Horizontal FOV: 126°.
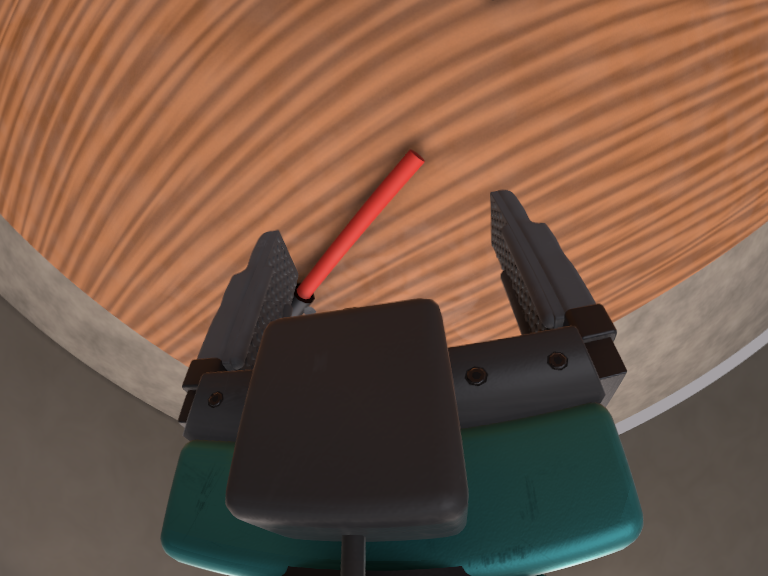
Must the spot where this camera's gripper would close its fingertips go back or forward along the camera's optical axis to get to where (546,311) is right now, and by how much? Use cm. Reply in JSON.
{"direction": "back", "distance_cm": 6.8}

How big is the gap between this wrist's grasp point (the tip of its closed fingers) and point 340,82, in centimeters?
15.3

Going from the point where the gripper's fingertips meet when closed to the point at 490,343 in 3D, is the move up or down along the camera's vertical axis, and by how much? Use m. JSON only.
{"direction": "down", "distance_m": 0.036}

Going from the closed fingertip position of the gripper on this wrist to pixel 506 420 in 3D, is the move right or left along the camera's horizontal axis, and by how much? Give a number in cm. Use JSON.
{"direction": "right", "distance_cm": 2.2}

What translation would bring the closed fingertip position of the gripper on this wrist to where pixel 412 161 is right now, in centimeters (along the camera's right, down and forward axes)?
(2.1, -7.5, 10.4)

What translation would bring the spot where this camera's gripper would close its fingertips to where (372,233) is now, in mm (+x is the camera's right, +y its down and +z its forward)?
(-12, -27, 167)

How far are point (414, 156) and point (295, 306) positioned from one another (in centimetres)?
18.9

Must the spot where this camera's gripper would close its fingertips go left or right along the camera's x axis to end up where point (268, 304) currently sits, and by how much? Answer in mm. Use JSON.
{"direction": "left", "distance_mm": 46}

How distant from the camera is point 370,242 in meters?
0.330

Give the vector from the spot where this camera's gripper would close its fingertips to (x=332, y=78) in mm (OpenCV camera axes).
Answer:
(-40, -133, 70)

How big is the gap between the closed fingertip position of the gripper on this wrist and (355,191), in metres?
0.152

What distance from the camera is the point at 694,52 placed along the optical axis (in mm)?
180

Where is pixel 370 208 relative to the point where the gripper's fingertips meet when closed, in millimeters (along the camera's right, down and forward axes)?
(-13, -42, 130)

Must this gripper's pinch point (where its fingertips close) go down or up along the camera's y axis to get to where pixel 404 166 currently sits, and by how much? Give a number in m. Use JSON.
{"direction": "up", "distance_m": 0.072}

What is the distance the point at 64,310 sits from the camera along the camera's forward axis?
4.878 ft

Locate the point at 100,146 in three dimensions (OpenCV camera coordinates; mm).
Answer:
(-272, -136, 236)

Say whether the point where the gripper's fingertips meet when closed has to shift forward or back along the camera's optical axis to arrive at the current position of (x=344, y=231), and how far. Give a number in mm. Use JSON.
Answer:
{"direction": "forward", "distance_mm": 148}

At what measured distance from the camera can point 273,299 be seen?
136mm
